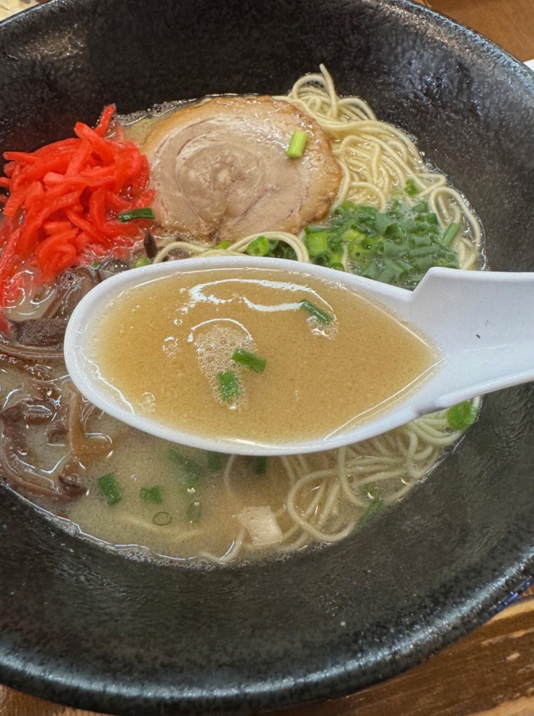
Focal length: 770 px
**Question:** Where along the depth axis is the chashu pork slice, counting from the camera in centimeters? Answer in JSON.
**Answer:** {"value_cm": 28.1}

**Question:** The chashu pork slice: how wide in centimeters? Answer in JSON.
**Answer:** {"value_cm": 7.0}

